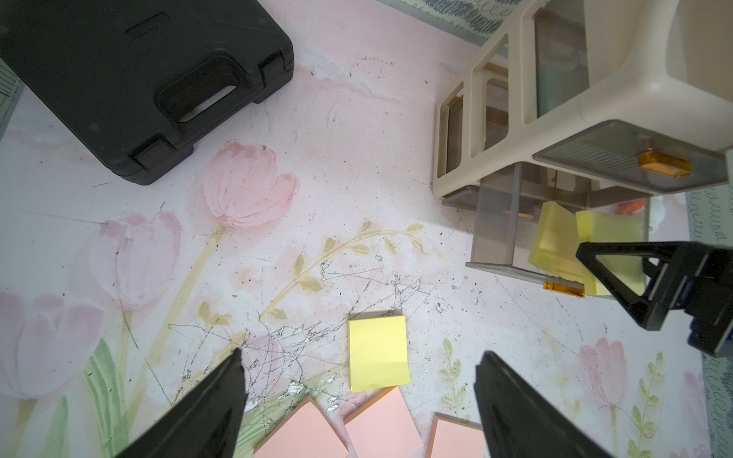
Question: please estimate depth for the spot at pixel (650,157)
A) 19.8 cm B) 38.3 cm
Answer: A)

Question: The spot at pixel (116,365) is less than 61 cm from camera, true?
A) No B) Yes
Answer: B)

Question: How far into the scene is the spot at pixel (467,300), counting from the camera?
A) 38.0 cm B) 67.8 cm
Answer: A)

Question: distance from camera to the spot at pixel (630,68)?
A) 15.3 cm B) 28.1 cm
Answer: A)

Question: What's the z-distance of the spot at pixel (151,352) from the camera?
A) 27.4 cm B) 39.9 cm
Answer: A)

Question: how far away is the spot at pixel (586,389) from the camera in this shot
A) 153.4 cm B) 41.1 cm C) 79.4 cm D) 296.5 cm
Answer: B)

